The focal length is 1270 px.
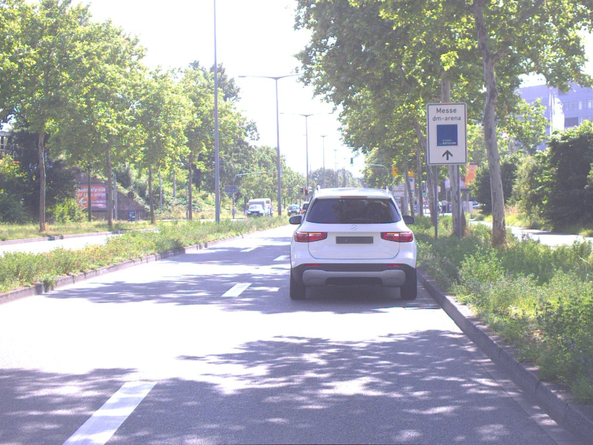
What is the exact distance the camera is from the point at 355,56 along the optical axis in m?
39.8

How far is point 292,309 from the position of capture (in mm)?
16648

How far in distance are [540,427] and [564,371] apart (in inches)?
40.1

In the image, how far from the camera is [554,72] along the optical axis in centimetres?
4435

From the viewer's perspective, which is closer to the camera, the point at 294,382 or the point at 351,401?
the point at 351,401

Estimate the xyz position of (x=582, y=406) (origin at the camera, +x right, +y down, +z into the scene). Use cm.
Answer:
(187, 119, 829)

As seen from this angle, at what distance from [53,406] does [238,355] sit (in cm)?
333

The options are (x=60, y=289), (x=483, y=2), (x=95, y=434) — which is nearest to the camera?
(x=95, y=434)

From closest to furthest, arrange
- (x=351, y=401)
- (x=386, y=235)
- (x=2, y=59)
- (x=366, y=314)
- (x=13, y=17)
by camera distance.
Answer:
(x=351, y=401)
(x=366, y=314)
(x=386, y=235)
(x=13, y=17)
(x=2, y=59)

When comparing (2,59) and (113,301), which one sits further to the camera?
(2,59)

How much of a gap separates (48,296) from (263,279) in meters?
4.83

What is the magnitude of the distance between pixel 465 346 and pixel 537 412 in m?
3.75

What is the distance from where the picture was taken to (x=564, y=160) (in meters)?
57.2

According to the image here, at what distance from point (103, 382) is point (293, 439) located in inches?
113

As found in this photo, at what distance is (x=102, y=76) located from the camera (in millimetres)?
59192

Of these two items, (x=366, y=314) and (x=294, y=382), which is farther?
(x=366, y=314)

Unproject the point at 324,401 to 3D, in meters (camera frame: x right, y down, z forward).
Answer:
(0.21, 1.32, 9.49)

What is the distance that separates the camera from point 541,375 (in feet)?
31.9

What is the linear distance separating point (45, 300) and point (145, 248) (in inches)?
445

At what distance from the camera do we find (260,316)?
15819 millimetres

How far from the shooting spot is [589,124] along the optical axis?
58541 millimetres

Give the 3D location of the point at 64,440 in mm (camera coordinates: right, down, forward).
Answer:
(-1439, 1342, 7903)

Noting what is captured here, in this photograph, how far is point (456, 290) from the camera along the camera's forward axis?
58.0 feet
